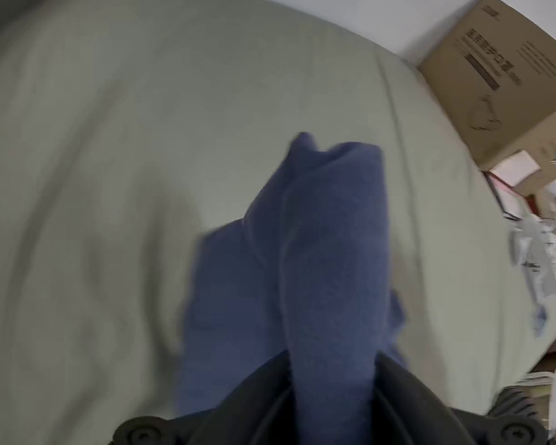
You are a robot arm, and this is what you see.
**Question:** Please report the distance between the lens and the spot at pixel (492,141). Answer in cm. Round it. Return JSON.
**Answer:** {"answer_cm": 58}

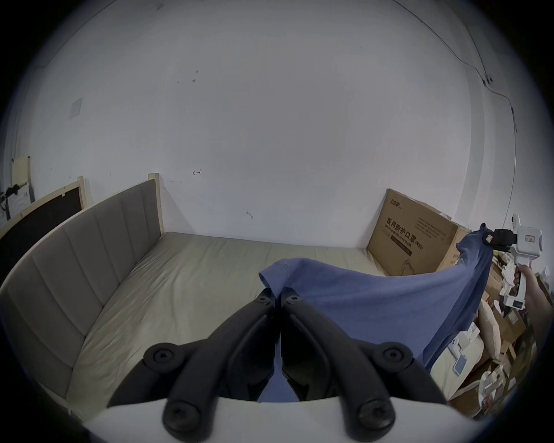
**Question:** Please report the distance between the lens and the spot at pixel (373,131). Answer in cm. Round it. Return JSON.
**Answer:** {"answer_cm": 81}

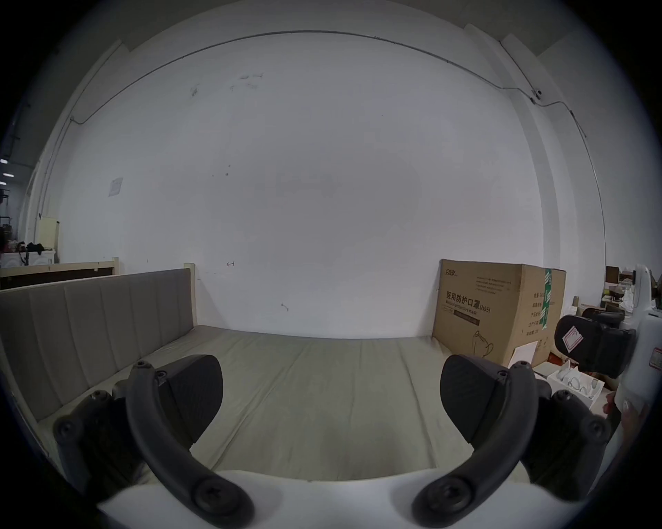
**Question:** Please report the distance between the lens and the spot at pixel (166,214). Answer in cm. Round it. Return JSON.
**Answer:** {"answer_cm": 98}

